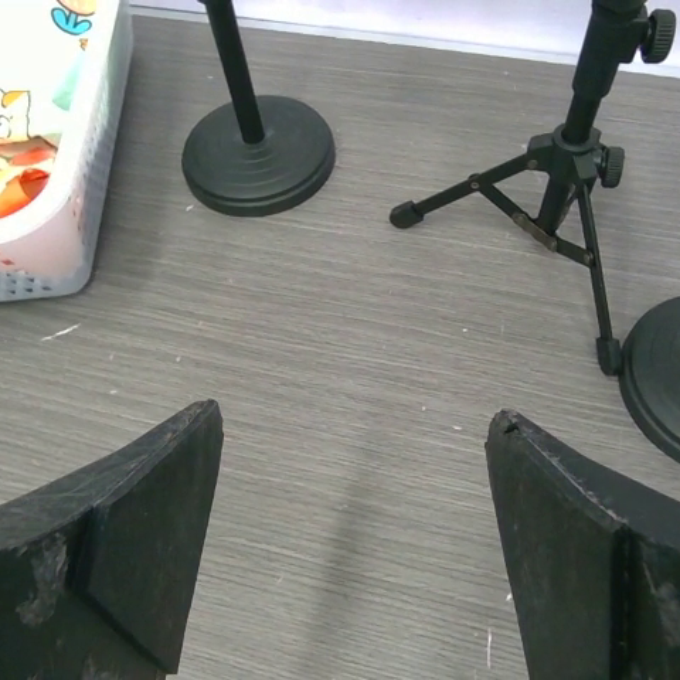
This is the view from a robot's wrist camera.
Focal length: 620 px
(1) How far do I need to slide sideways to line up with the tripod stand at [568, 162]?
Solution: right by 11.1 cm
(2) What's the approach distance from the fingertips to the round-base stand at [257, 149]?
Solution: about 29.9 cm
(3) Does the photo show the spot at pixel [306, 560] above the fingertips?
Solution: no
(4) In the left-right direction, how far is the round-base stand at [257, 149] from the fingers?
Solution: left by 7.1 cm
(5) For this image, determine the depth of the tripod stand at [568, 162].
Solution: about 32.0 cm
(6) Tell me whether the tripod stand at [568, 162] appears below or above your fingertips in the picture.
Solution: above
